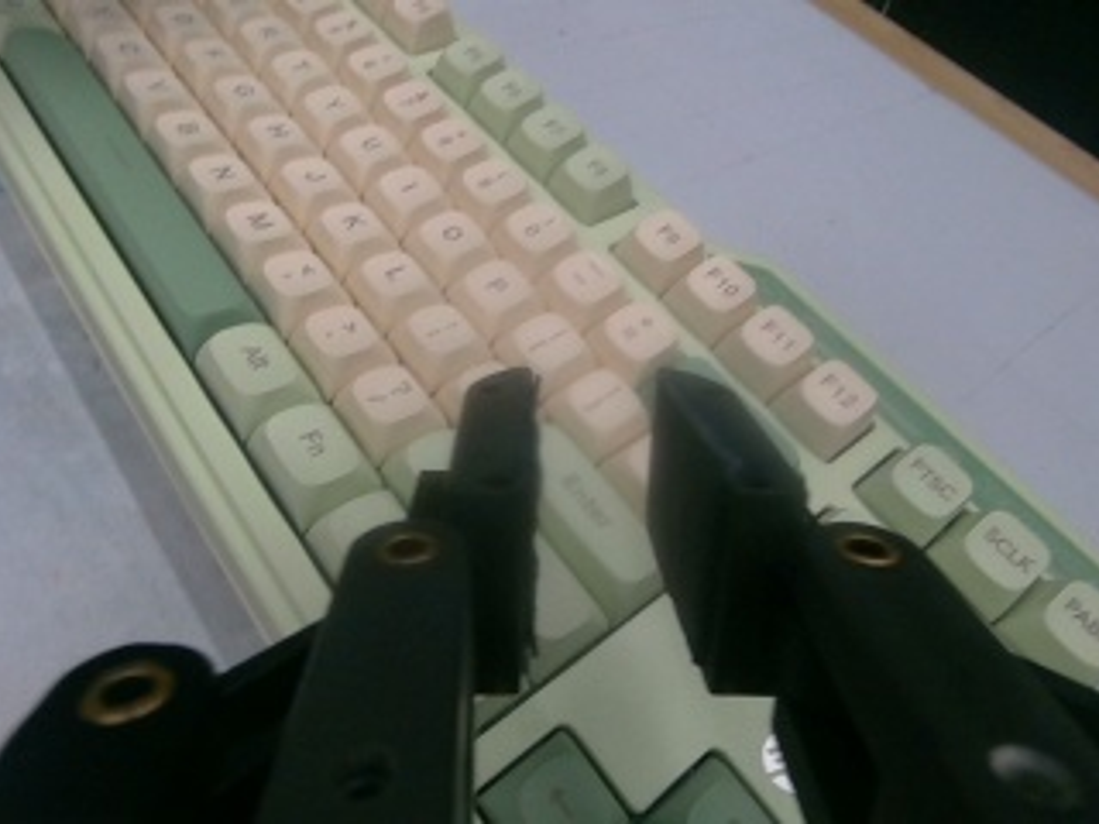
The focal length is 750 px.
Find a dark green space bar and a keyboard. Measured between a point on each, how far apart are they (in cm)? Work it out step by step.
Dark green space bar: at (200, 300), depth: about 15.6 cm
Keyboard: at (345, 231), depth: about 17.4 cm
Difference in the image plane: about 3.2 cm
Depth difference = 17.4 - 15.6 = 1.8 cm
Distance = sqrt(difference in the image plane^2 + depth difference^2) = sqrt(3.2^2 + 1.8^2) = 3.7 cm
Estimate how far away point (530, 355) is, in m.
0.16
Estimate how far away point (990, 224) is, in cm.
30.3
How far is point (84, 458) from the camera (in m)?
0.16
